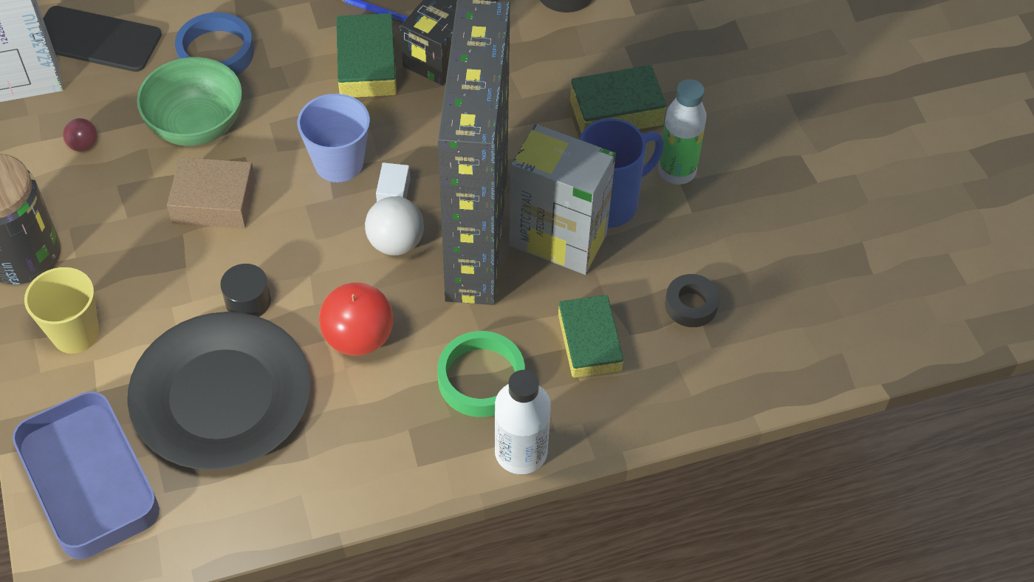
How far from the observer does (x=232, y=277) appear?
1.656m

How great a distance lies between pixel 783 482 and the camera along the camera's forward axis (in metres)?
2.377

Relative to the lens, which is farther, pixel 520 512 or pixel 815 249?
pixel 520 512

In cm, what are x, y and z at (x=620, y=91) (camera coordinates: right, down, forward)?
(12.4, -24.1, 181.2)

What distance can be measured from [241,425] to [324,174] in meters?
0.337

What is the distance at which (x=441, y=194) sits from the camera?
4.993 feet

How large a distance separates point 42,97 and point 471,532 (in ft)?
3.048

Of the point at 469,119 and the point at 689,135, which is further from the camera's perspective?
the point at 689,135

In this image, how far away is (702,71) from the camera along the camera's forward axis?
1.885 metres

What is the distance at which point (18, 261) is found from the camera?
165.1 cm

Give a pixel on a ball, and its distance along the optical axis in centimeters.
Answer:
(394,225), 167.0 centimeters

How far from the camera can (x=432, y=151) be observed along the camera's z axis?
71.15 inches

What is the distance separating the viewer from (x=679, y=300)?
5.482ft

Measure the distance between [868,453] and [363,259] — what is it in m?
1.054

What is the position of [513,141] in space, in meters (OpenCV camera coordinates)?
(-0.004, -0.181, 1.817)

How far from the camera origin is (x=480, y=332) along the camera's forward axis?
1.637m

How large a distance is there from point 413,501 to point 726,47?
73.6 cm

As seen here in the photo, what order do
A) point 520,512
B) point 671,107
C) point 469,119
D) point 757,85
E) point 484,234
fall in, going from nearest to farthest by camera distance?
point 469,119 → point 484,234 → point 671,107 → point 757,85 → point 520,512

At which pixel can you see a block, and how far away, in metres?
[393,181], 1.746 metres
